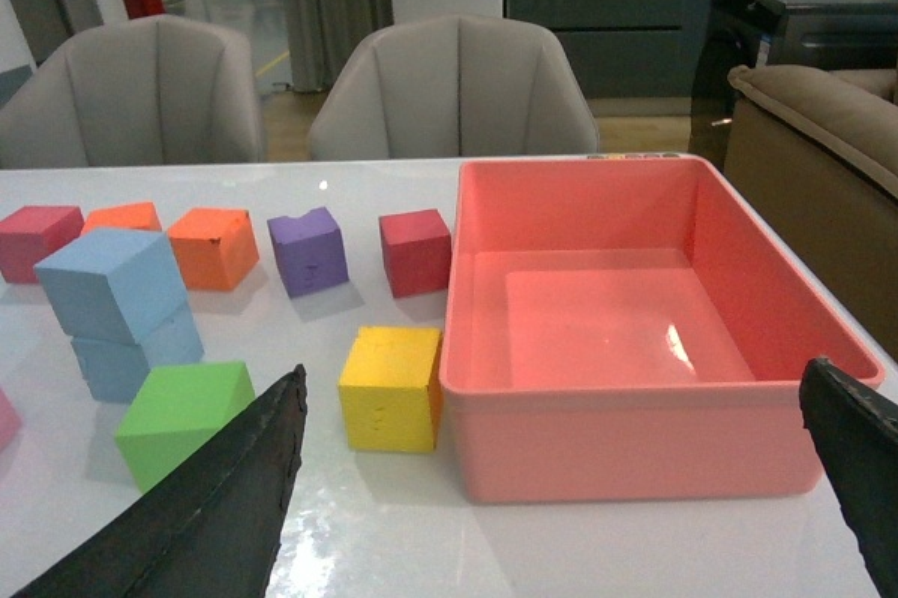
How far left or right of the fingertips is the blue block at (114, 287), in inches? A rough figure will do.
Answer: Measured sideways from the fingers, the position of the blue block at (114, 287) is 10 inches to the left.
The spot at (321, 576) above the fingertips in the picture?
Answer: No.
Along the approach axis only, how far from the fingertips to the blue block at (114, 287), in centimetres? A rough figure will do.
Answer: The approach-axis offset between the TCP and the blue block at (114, 287) is 25 centimetres.
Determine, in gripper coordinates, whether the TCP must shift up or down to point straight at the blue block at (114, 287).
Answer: In the tool frame, the vertical direction toward the blue block at (114, 287) is down.
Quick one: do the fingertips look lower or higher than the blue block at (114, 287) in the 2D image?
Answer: In the 2D image, the fingertips appear lower than the blue block at (114, 287).
